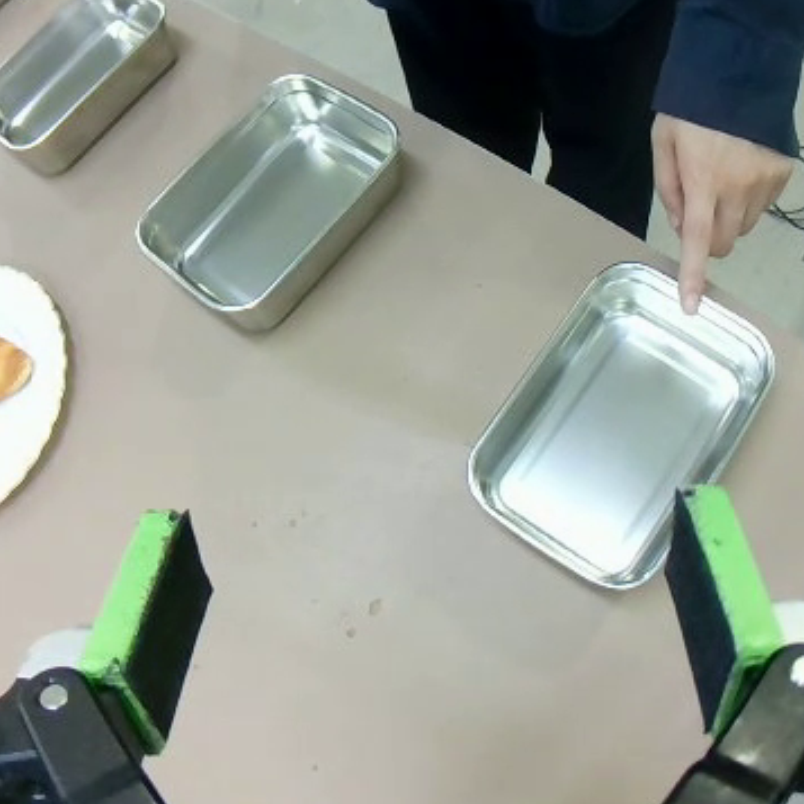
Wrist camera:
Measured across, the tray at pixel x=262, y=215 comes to 189 millimetres.
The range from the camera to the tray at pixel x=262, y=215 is 622 millimetres.
